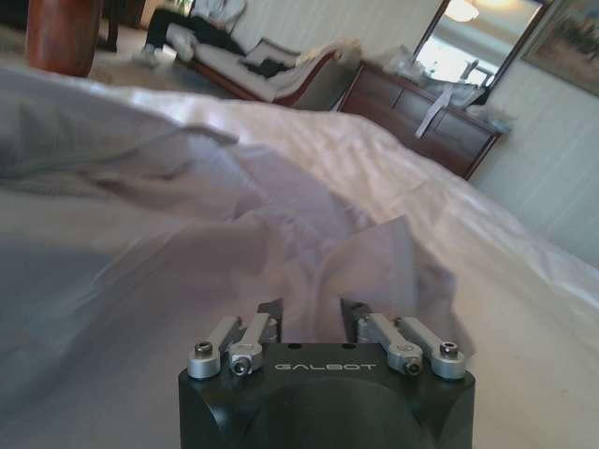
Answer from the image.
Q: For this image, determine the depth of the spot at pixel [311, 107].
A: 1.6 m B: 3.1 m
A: B
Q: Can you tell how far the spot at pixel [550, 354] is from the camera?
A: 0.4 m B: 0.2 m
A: A
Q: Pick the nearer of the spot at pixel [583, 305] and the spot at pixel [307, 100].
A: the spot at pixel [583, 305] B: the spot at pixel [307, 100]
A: A
